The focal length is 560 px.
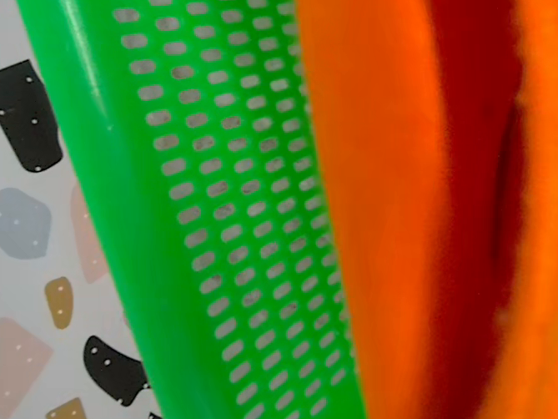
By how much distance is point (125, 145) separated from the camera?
168 millimetres

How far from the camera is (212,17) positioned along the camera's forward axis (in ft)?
0.591

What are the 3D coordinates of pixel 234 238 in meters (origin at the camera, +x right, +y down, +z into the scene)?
(-0.011, 0.007, 0.182)

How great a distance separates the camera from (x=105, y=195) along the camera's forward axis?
169mm

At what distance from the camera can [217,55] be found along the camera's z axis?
18.1 cm

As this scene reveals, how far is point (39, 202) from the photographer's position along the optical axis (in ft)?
1.144

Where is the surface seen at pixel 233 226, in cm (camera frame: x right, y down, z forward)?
(-1.1, 0.4, 18.2)

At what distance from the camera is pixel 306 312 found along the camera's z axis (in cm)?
19.2

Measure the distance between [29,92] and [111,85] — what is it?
204 mm

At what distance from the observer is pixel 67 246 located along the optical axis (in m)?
0.357

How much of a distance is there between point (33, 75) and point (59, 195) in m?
0.063

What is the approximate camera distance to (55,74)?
16.4 cm

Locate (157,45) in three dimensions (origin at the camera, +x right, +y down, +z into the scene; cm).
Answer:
(-3.3, -4.5, 17.3)

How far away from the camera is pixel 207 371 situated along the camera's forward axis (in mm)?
179

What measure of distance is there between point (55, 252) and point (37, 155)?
0.050m
